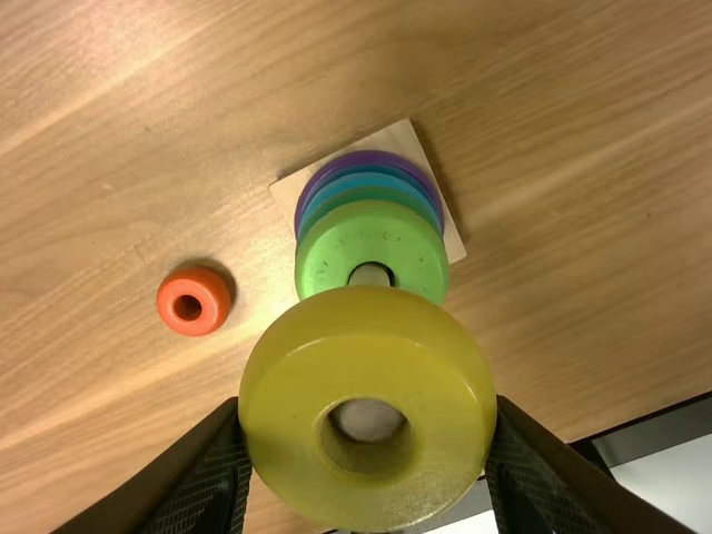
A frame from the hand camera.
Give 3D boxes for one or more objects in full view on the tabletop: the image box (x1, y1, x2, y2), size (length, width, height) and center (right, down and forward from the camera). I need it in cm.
- orange ring: [157, 267, 231, 336], [4.3, 4.0, 2.1], [-9.8, 1.9, 26.9] cm

